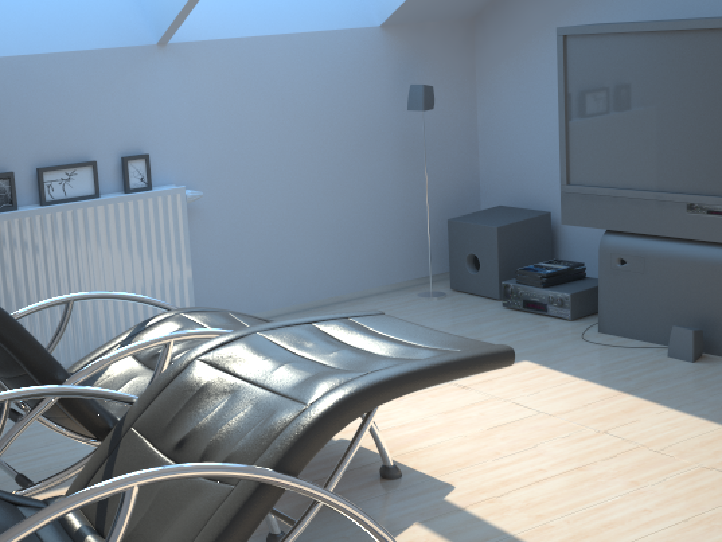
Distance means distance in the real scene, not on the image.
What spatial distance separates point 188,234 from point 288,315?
832 mm

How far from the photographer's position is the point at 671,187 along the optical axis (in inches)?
215

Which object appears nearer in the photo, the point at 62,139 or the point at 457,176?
the point at 62,139

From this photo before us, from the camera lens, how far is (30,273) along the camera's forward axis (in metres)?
5.45

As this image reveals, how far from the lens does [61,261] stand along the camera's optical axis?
18.2 feet

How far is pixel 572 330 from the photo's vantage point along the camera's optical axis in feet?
19.4

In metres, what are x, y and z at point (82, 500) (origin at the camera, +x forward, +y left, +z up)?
(2.38, 0.56, -0.47)

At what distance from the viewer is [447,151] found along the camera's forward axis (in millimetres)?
7022

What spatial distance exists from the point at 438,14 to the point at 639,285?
2053 millimetres

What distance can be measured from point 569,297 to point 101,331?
2.31 meters

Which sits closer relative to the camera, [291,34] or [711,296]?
[711,296]

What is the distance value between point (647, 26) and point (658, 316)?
1302 mm

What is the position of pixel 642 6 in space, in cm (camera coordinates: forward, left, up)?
(604, -138, 131)

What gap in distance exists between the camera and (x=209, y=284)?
6179 millimetres

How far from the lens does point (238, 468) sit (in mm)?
2597

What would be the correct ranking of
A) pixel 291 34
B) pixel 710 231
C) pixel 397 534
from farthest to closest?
pixel 291 34 → pixel 710 231 → pixel 397 534

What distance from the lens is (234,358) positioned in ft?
10.6

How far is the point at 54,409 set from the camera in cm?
356

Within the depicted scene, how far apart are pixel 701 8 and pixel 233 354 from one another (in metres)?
3.50

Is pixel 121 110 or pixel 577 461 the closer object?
pixel 577 461

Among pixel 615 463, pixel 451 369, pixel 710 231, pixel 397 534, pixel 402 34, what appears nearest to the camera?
pixel 451 369

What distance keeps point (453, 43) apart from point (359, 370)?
4.27 m

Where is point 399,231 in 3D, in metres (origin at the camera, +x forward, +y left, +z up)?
(6.89, -0.22, 0.22)
